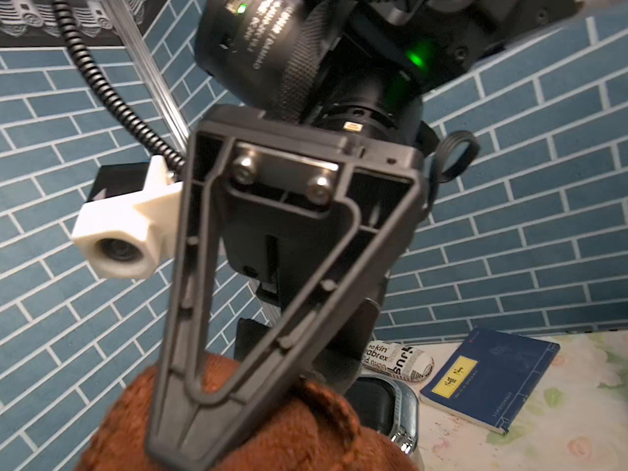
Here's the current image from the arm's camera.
How distant is the cloth at (272, 460) from the gripper fingertips (cm)? Format: JSON
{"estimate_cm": 1.9}

